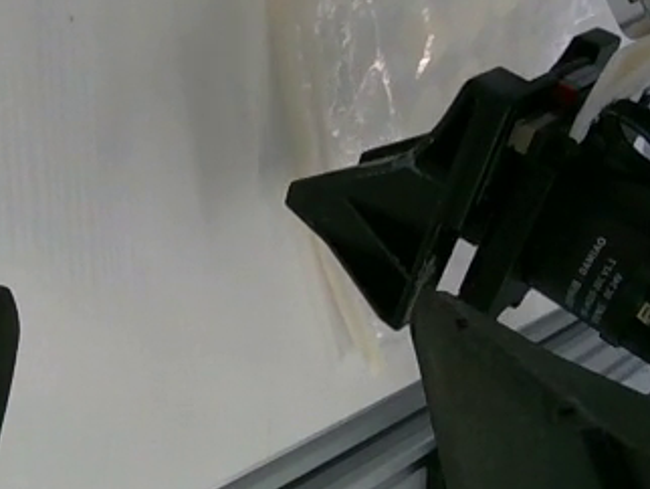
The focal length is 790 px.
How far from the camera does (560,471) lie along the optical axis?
0.093 m

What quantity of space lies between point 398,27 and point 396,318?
189 millimetres

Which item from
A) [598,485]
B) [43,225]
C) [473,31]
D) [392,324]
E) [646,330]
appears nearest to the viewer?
[598,485]

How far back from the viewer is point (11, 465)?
0.286m

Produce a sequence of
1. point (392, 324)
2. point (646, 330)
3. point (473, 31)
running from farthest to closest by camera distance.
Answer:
point (473, 31) > point (392, 324) > point (646, 330)

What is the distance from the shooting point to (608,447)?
8.3 centimetres

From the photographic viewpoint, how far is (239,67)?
34.1 centimetres

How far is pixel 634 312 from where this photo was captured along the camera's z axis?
25.6 cm

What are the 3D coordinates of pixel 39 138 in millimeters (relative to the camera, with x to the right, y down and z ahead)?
(-103, -38, 272)

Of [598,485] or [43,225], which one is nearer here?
[598,485]

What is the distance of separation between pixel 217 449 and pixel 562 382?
292 mm

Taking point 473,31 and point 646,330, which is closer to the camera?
point 646,330

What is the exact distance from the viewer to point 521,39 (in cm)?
52.9

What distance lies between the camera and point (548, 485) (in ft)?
0.314

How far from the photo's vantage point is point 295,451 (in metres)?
0.423

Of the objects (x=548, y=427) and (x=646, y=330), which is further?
(x=646, y=330)

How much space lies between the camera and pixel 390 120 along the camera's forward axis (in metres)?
0.432

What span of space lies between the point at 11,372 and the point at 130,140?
175mm

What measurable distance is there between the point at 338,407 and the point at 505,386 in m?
0.339

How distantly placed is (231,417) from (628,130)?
0.708 feet

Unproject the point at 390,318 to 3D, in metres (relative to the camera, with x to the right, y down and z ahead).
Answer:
(0.024, 0.028, 0.307)

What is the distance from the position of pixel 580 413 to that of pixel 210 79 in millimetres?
265

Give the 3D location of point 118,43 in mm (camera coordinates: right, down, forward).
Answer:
(-79, -77, 291)
